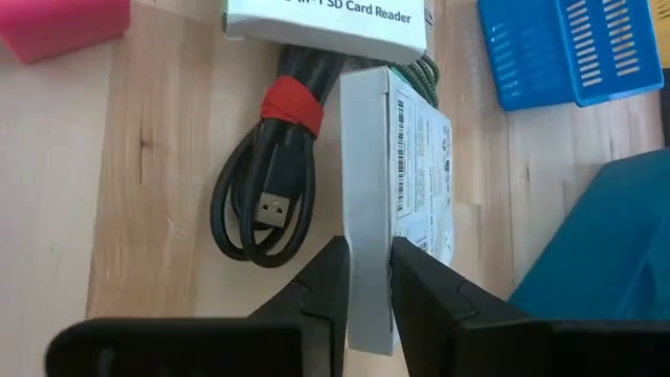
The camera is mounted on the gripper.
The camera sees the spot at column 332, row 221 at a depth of 0.178 metres.
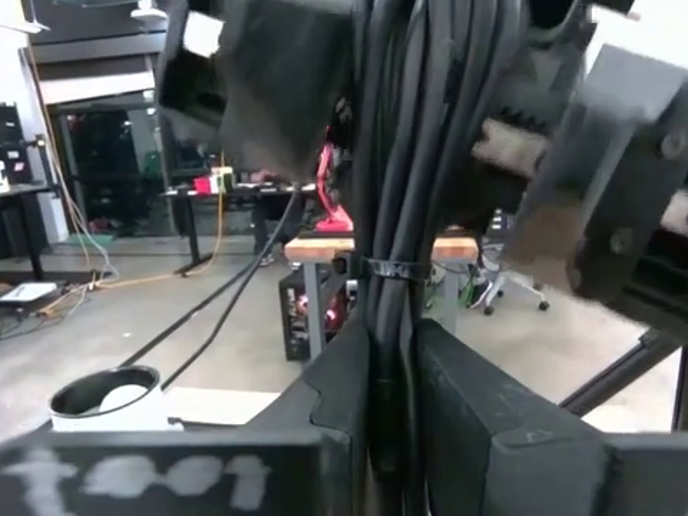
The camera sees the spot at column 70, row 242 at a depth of 4.788 metres.
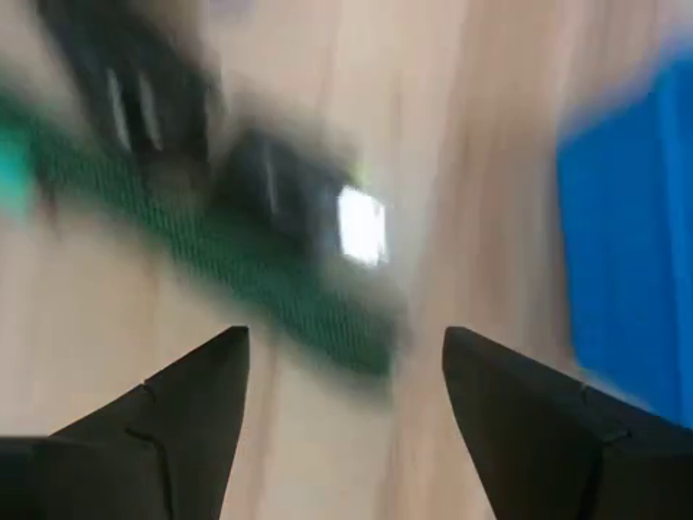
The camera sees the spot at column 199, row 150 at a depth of 0.144 metres.
